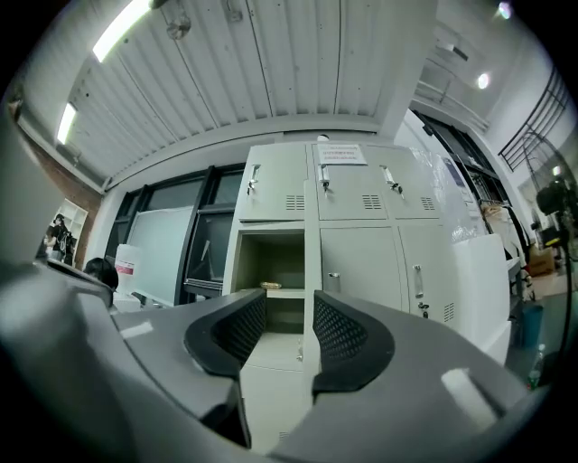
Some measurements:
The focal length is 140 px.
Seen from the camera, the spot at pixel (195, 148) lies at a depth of 143 cm.
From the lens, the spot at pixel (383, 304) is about 33 cm away.
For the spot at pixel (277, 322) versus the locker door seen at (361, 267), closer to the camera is the locker door seen at (361, 267).
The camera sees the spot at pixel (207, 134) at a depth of 142 cm.
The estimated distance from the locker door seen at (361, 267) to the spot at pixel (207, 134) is 214 cm.
